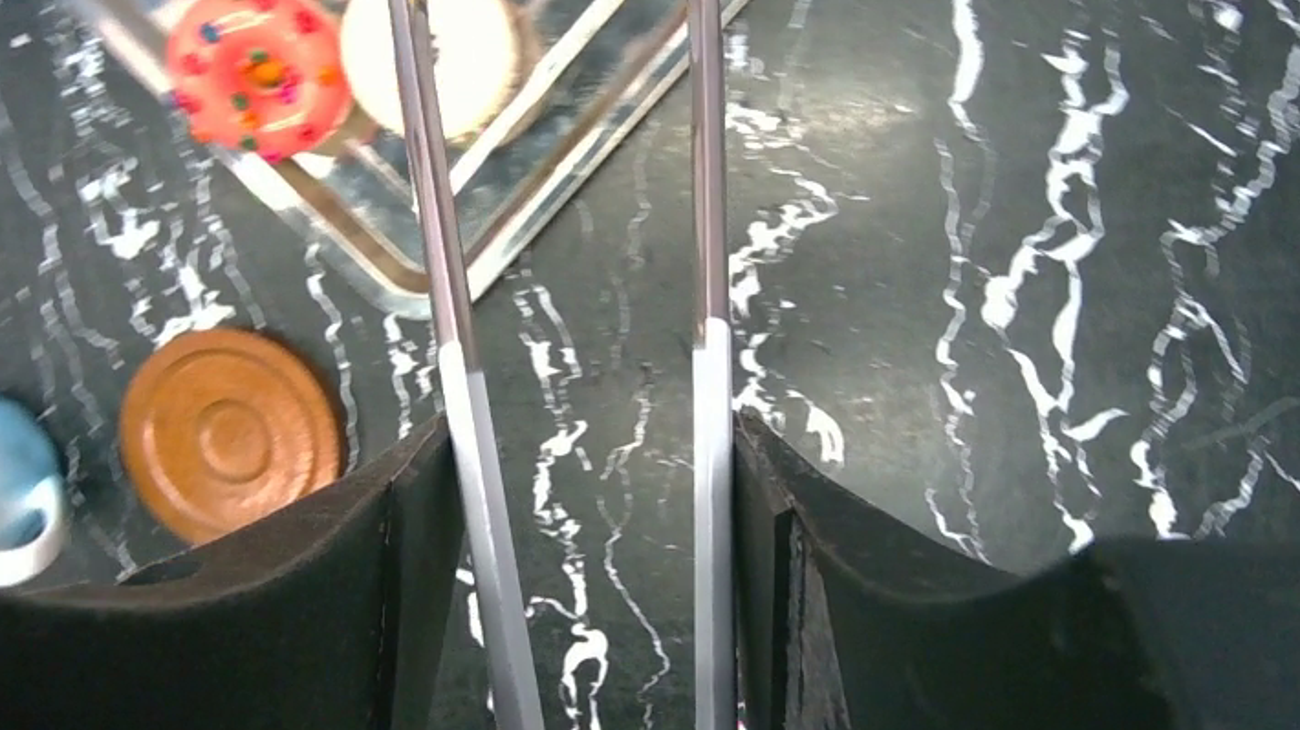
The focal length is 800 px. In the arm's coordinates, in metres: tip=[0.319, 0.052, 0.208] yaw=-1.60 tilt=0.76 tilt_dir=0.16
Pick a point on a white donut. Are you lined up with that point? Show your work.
White donut: at (480, 64)
Spot straight below the gripper: (691, 316)
Gap right in the picture ≈ -0.078 m
Gap up in the picture ≈ 0.101 m
Picture right, in the arm's axes = (cos(yaw), sin(yaw)) = (cos(-1.60), sin(-1.60)) = (-0.029, -1.000)
Picture up, in the arm's axes = (-sin(yaw), cos(yaw)) = (1.000, -0.029)
Move = gap right * picture right + gap up * picture up = -0.078 * (-0.029, -1.000) + 0.101 * (1.000, -0.029) = (0.103, 0.075) m
Target = tip + move = (0.319, 0.052) + (0.103, 0.075) = (0.422, 0.127) m
Distance to move = sqrt(0.103^2 + 0.075^2) = 0.127 m
Lined up (within 0.02 m)? 0.127 >= 0.02, so no
